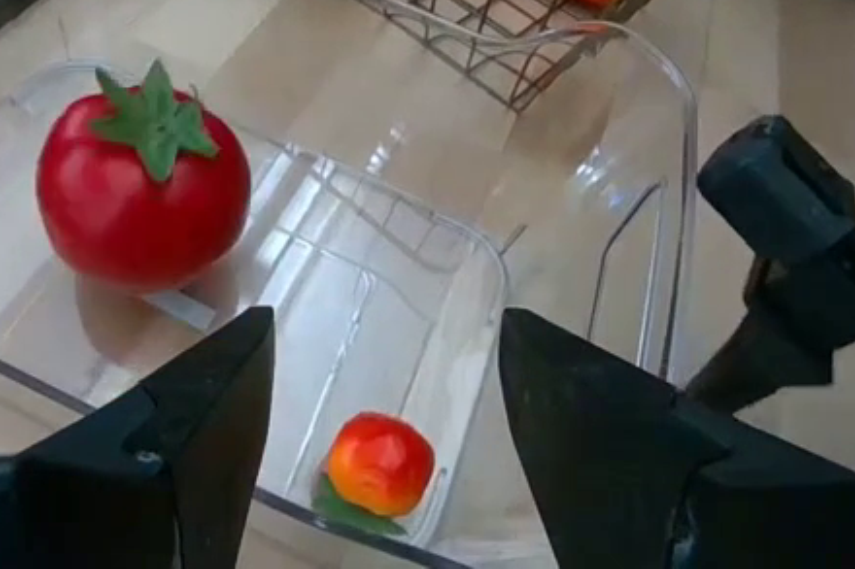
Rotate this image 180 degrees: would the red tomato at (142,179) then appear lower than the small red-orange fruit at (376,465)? yes
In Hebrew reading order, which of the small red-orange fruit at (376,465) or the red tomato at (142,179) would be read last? the red tomato
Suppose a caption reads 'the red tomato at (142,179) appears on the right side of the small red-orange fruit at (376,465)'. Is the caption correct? no
